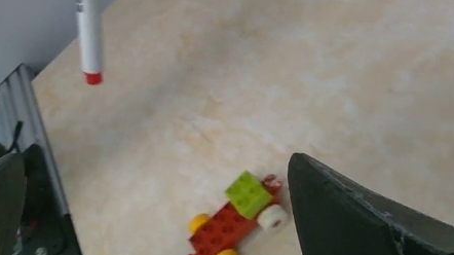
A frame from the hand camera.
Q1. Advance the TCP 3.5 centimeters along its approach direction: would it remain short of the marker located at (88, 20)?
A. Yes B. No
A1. A. Yes

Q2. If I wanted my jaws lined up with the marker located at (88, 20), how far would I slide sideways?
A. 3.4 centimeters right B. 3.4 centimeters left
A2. B. 3.4 centimeters left

